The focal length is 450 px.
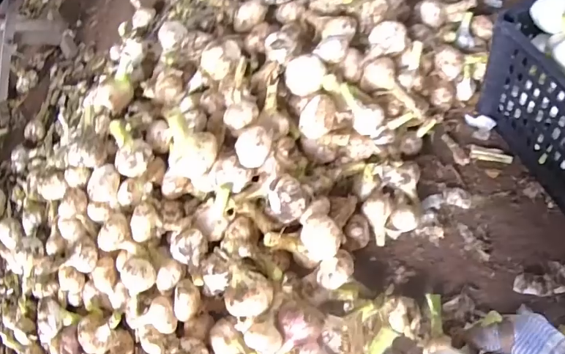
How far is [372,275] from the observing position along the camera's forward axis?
64.7 cm

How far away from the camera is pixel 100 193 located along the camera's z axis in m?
0.643

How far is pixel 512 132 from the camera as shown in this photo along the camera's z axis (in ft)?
2.151

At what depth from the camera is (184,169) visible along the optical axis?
2.011ft

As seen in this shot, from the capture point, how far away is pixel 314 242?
1.978ft

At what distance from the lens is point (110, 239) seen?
0.624m

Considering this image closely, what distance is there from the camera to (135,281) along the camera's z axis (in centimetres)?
60.3

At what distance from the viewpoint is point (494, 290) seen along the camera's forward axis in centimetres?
57.9

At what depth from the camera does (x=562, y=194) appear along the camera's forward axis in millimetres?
598
